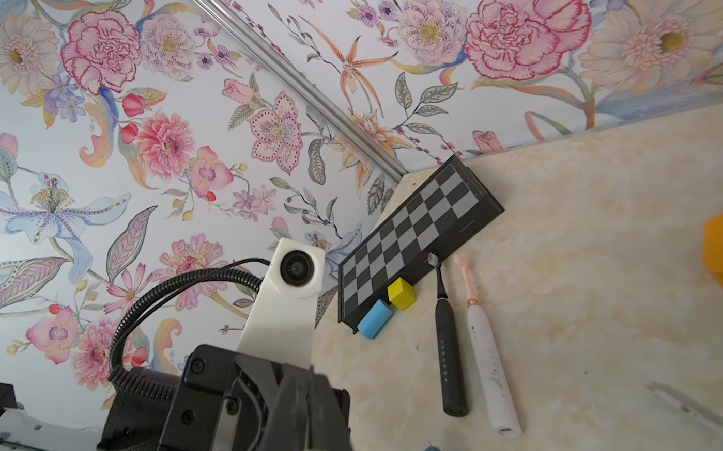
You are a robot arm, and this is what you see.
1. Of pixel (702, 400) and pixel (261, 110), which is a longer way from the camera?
pixel (261, 110)
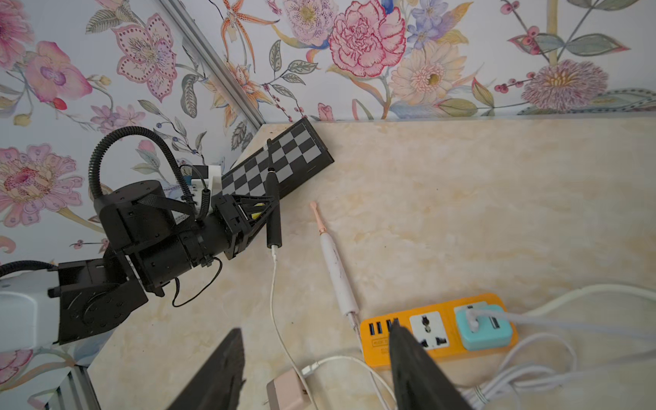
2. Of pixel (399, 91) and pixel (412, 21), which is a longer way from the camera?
pixel (399, 91)
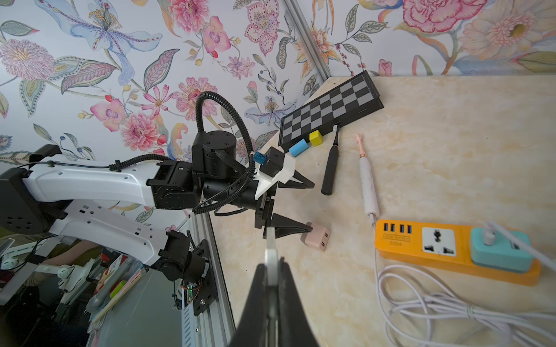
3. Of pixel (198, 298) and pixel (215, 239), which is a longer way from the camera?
pixel (215, 239)
